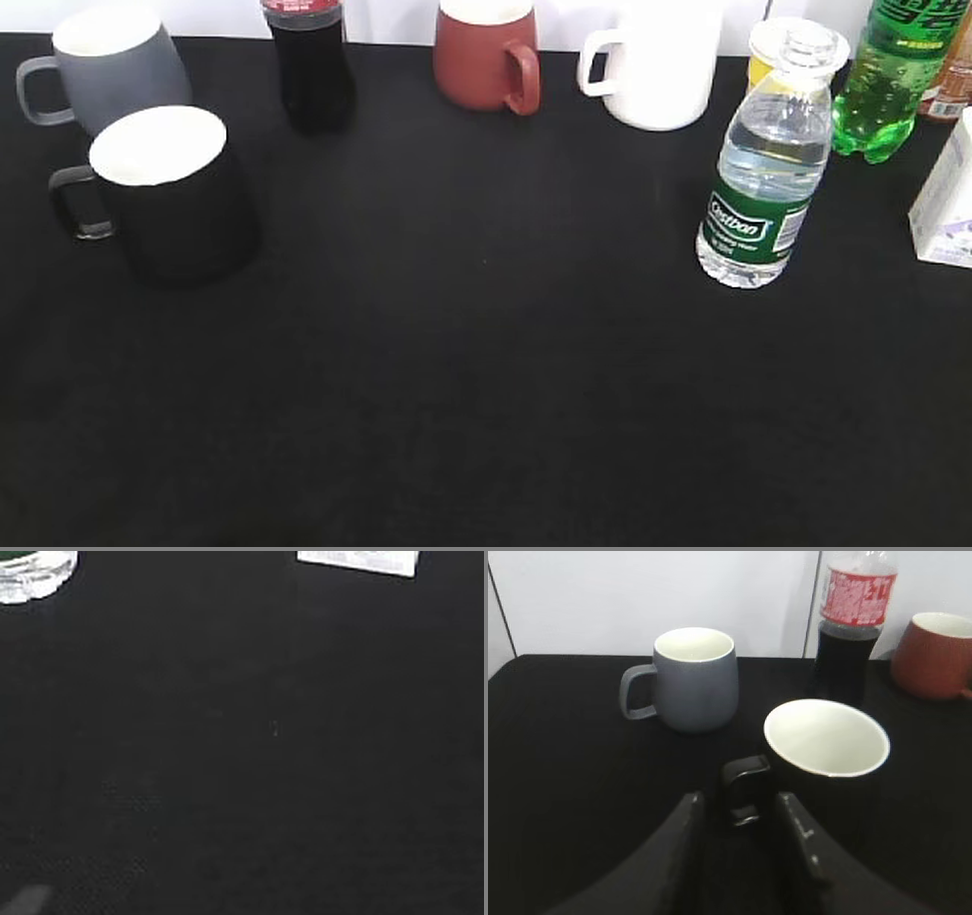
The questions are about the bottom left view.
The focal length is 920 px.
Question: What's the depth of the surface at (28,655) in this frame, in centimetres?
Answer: 37 cm

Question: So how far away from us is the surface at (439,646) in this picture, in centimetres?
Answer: 36 cm

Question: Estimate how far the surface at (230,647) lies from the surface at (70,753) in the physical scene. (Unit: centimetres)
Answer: 8 cm

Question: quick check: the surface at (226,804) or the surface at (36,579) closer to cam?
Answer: The surface at (226,804)

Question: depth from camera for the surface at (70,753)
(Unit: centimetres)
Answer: 34 cm

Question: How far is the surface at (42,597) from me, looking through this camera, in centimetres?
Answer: 39 cm

